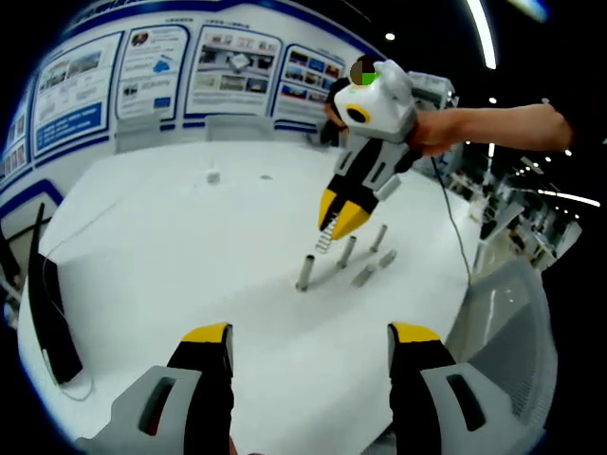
<question>Is the spot at pixel (219,138) less than 60 centimeters away from where the picture was taken? Yes or no?</question>
<answer>no</answer>
<question>From the viewpoint of this shot, is the spot at pixel (467,252) under 20 centimeters away? Yes or no?</question>
<answer>no</answer>
<question>Is the spot at pixel (174,330) or the spot at pixel (472,196) the nearer one?</question>
<answer>the spot at pixel (174,330)</answer>
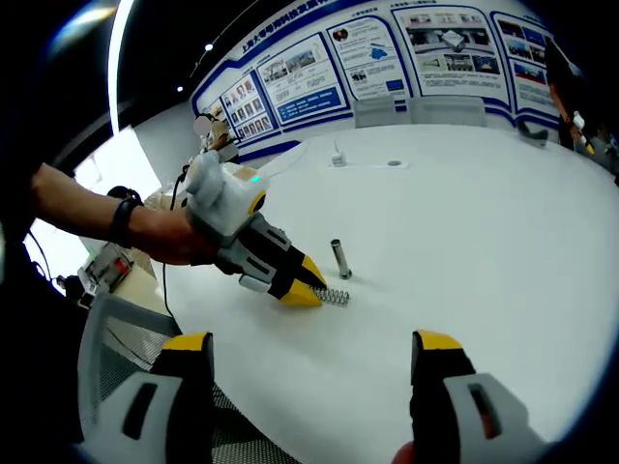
<question>Is the spot at pixel (339,128) less than 100 centimeters away from where the picture was taken? Yes or no?</question>
<answer>no</answer>
<question>From the viewpoint of this shot, is the spot at pixel (210,98) under 140 centimeters away? Yes or no?</question>
<answer>no</answer>
<question>Is the spot at pixel (325,114) or the spot at pixel (448,163) the nearer one?</question>
<answer>the spot at pixel (448,163)</answer>
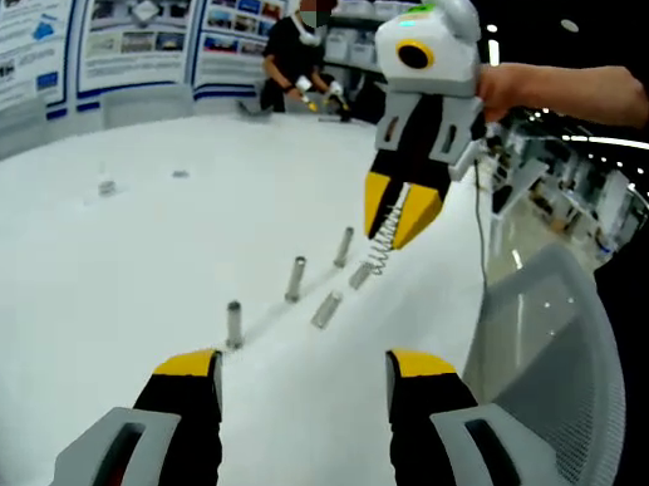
<question>Is the spot at pixel (441,97) less than 8 centimeters away from where the picture was taken? Yes or no?</question>
<answer>no</answer>
<question>From the viewpoint of this shot, is the spot at pixel (197,75) under 70 centimeters away? Yes or no?</question>
<answer>no</answer>
<question>Is the spot at pixel (94,276) or the spot at pixel (89,367) the nearer one?</question>
<answer>the spot at pixel (89,367)</answer>
